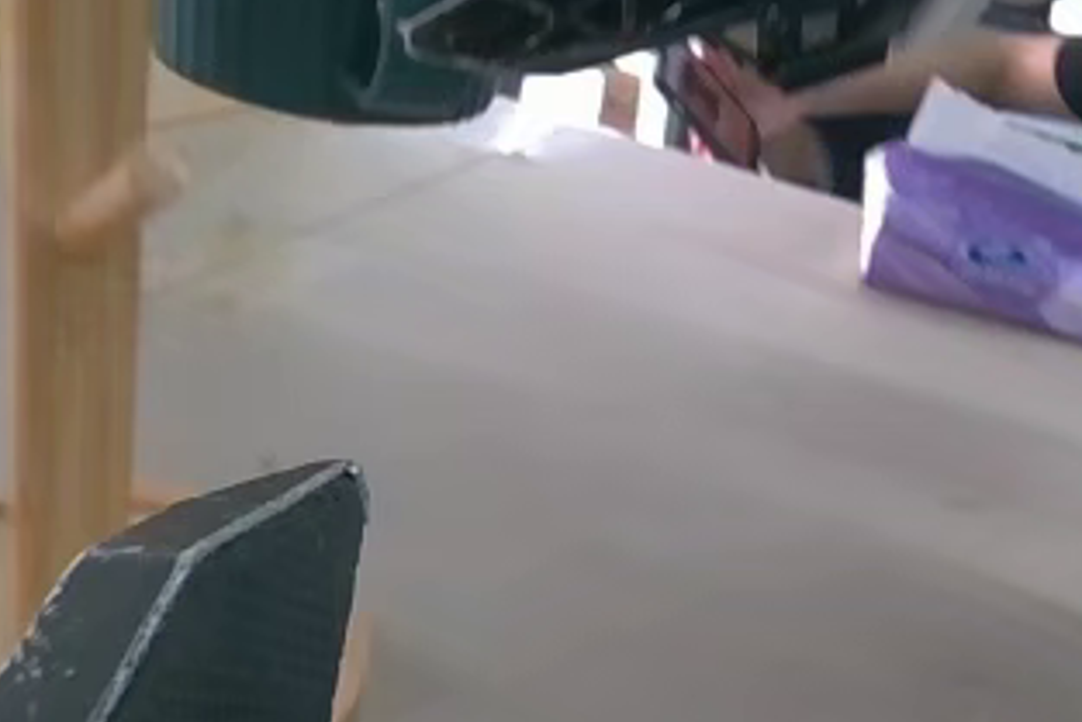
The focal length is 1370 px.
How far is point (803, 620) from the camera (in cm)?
36.5
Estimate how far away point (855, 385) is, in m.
0.518
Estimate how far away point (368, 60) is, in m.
0.246
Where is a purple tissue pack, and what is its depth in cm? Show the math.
Pixel: (976, 236)
Opposite edges: (984, 313), (1033, 126)
Size in pixels = sqrt((1033 - 984)**2 + (313 - 126)**2) = 193 px
Actual size ~ 8.8 cm
Distance = focal length * actual size / size in pixels = 1370 * 8.8 / 193 = 62.5 cm
